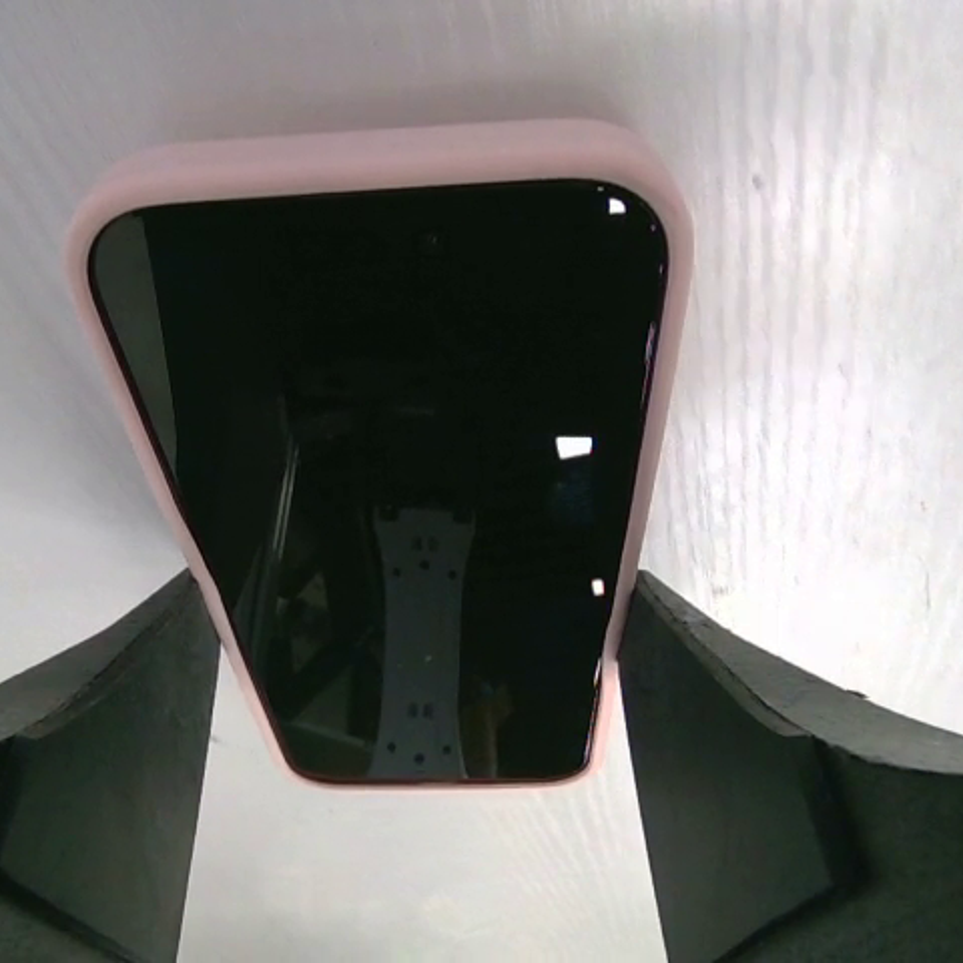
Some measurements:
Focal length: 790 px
Teleop here, how wide is the phone so I can set the jaws (inches)?
2.9 in, roughly.
How much distance separates the camera from the phone (inches)?
Roughly 3.9 in from the viewpoint.
